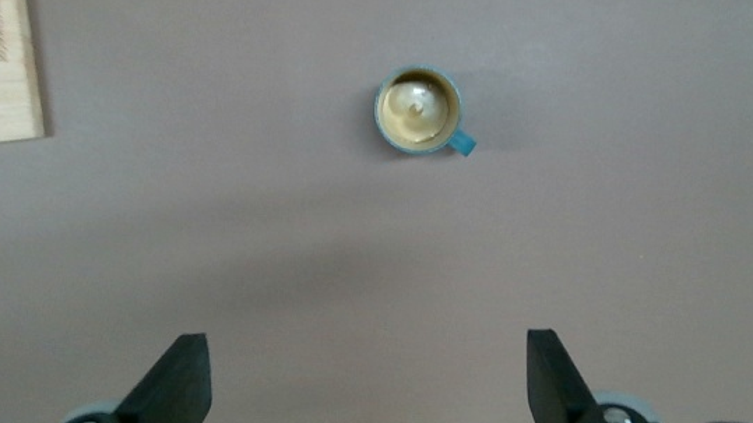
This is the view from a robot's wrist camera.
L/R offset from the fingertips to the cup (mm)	right: 30
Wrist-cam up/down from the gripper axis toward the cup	up
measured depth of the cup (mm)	598
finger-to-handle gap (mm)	426
